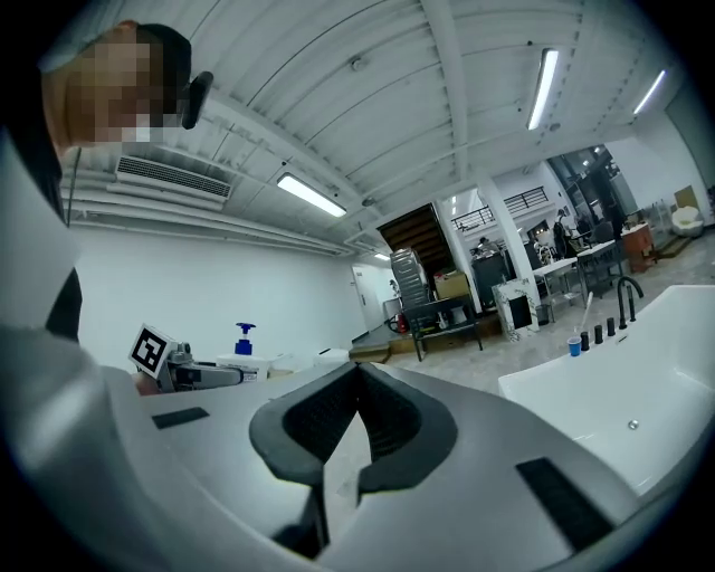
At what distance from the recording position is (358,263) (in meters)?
5.62

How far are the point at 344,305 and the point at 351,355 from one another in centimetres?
125.6

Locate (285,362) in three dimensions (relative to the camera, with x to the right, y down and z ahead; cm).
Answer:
(-107.6, 122.7, 221.9)

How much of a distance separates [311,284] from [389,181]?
2.45 m

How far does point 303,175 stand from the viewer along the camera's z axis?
1996 mm

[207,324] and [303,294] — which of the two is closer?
[207,324]

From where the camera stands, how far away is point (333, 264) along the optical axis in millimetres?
4403

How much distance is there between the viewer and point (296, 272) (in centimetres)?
324.6

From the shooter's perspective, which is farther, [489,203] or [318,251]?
[318,251]

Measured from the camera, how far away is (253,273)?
2.44 m

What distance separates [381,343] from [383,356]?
18.50 inches

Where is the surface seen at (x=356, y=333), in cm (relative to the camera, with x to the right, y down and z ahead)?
(-5.1, 142.6, 429.0)

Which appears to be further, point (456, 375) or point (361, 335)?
point (361, 335)

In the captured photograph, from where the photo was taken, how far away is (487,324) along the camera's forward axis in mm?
2409

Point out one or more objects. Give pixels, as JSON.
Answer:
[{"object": "bottle", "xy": [242, 341]}]

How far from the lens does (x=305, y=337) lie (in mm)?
2899

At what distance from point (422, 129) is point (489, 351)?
309.7 cm

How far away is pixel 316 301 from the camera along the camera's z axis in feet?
11.38
